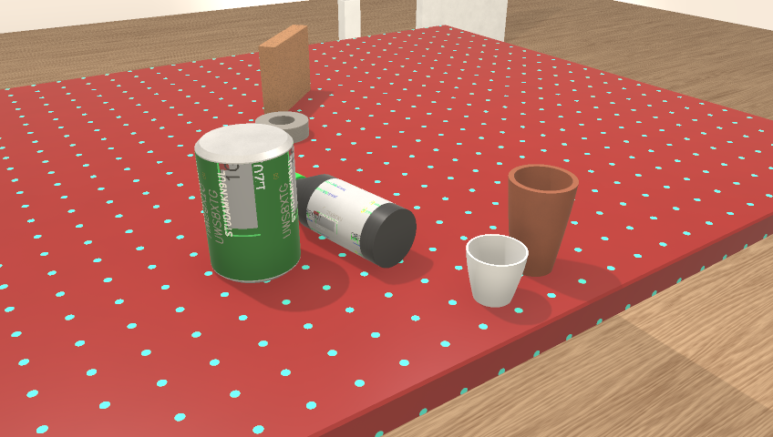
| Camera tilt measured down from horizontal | 29 deg |
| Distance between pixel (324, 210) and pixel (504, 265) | 163mm |
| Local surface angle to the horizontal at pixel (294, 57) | 90 deg |
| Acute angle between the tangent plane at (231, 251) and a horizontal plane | 90 deg |
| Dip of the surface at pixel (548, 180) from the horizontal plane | 85 deg |
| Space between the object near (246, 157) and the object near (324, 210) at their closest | 13mm |
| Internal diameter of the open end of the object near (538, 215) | 45mm |
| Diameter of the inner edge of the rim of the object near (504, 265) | 43mm |
